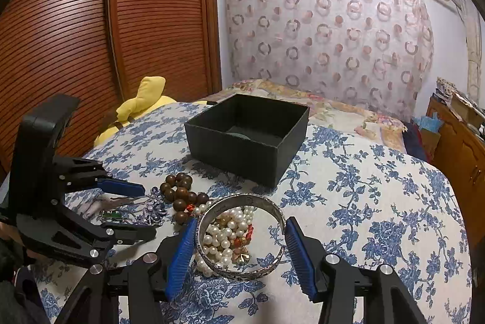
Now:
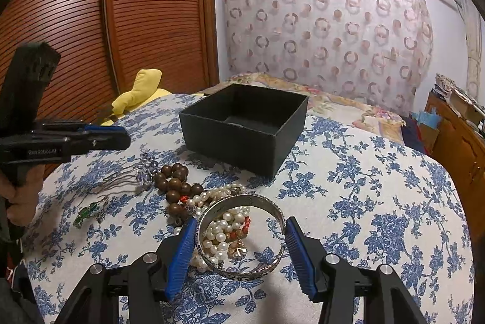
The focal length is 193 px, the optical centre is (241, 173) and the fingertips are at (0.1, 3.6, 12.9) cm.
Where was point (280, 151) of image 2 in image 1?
[281, 162]
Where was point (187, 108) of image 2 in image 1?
[192, 119]
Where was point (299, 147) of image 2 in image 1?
[301, 157]
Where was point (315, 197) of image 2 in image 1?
[315, 205]
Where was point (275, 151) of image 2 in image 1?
[277, 162]
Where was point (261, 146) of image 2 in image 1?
[263, 156]
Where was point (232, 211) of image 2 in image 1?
[235, 218]
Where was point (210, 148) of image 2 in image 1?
[214, 158]
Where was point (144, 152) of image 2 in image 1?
[150, 161]
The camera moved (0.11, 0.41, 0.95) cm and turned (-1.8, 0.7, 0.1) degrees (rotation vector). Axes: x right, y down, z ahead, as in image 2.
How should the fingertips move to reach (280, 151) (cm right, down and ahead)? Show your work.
Same point in image 1: (281, 162)
Lens distortion: small
With the camera's turn undone = (281, 162) rotated by (1.8, -0.7, -0.1) degrees = (279, 156)
Shift in y = 156 − 151 = 5 px, too small to triangulate
Depth ≈ 19.8 cm
Right of the camera = (x − centre x) × depth / focal length = (280 − 241) × 19.8 / 193 = 4.0 cm
Down from the camera = (y − centre y) × depth / focal length = (151 − 173) × 19.8 / 193 = -2.3 cm
From the fingertips = (right, down, depth) − fingertips = (4.0, -2.3, 19.8) − (0.1, 3.6, 12.9) = (3.9, -5.9, 6.9) cm
Between the fingers? no
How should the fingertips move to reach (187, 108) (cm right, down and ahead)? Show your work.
Same point in image 1: (192, 119)
Lens distortion: small
With the camera's turn undone = (192, 119) rotated by (1.8, -0.7, -0.1) degrees = (189, 112)
Shift in y = 112 − 108 = 4 px, too small to triangulate
Depth ≈ 23.0 cm
Right of the camera ≈ -6.8 cm
Down from the camera ≈ -8.2 cm
From the fingertips = (right, down, depth) − fingertips = (-6.8, -8.2, 23.0) − (0.1, 3.6, 12.9) = (-6.9, -11.8, 10.1) cm
Between the fingers? no
